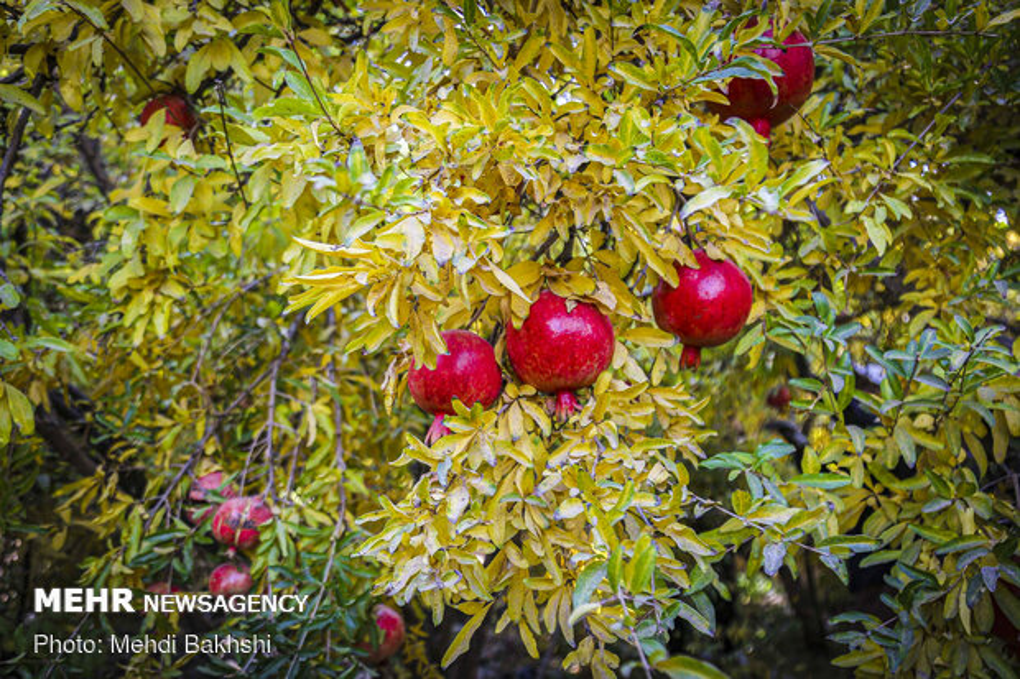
Query: Can you estimate how long the green leaf at (821, 480) is?
Result: 0.054 meters.
Query: The red pomegranate at (561, 349) width?
Result: 0.085 meters.
Query: How far does the red pomegranate at (561, 349) lie from the point of view of this shot?
Result: 0.696 meters.
